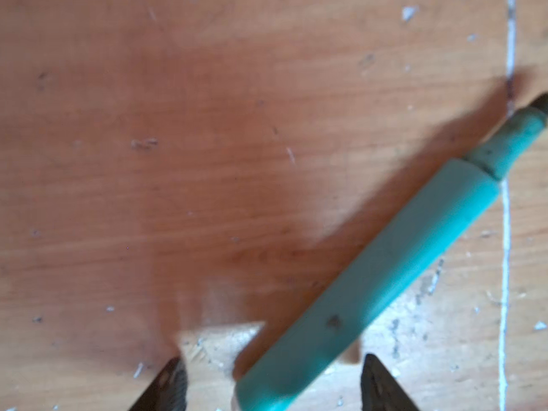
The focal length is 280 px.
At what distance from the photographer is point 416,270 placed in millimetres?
78

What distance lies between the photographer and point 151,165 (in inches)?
2.98

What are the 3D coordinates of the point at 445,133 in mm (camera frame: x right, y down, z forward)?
(48, -19, 81)

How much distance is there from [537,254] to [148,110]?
0.128 meters

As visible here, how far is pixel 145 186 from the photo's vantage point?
77 millimetres

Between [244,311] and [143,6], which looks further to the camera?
[244,311]

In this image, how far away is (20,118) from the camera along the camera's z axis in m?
0.070

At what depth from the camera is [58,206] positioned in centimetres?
7.6

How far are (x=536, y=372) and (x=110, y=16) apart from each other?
7.03 inches

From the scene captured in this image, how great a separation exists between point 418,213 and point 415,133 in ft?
0.069

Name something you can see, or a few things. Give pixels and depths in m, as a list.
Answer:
- green pen (374, 272): 0.080 m

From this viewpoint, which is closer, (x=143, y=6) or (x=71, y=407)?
(x=143, y=6)

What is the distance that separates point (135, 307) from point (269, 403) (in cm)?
4.9

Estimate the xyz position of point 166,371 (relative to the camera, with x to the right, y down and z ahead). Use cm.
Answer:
(-3.2, 4.6, 8.3)

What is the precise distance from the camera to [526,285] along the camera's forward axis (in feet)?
0.325

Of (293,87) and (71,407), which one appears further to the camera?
(71,407)

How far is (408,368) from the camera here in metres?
0.104

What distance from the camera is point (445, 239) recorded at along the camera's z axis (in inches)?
3.01
